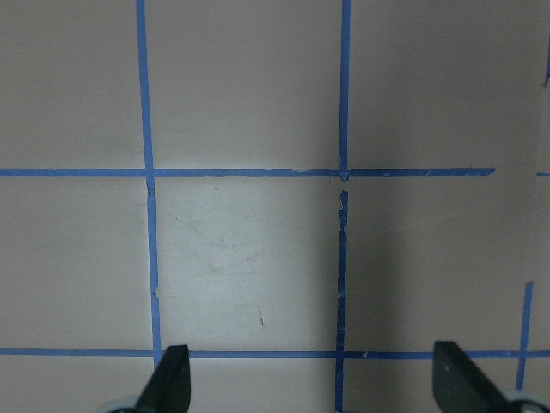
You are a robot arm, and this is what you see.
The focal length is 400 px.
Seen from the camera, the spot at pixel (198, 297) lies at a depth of 20.3 inches.
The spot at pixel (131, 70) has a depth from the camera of 18.7 inches.
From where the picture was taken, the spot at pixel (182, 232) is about 19.8 inches away.
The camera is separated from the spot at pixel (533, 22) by 18.2 inches.
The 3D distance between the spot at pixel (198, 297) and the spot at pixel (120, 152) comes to 8.1 inches.
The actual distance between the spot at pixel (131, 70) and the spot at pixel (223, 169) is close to 6.3 inches.
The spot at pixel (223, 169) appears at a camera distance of 19.3 inches.
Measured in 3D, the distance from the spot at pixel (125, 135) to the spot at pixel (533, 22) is 19.7 inches.
